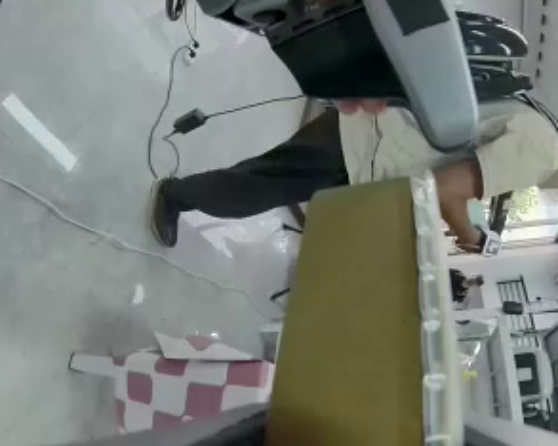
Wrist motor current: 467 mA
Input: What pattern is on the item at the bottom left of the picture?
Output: It has a check pattern of reddish-pink and white squares.
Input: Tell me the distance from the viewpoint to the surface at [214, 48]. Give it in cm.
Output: 187cm
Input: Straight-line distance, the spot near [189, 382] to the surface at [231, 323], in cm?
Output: 115cm
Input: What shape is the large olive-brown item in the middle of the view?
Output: It is roughly rectangular with straight edges.
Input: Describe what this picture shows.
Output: A sideways view of an indoor space shows a person in dark trousers and a light top standing on a shiny grey floor with cables, behind a large olive-brown block and some grey and black equipment.
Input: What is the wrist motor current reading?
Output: The wrist motor current is 467 mA.
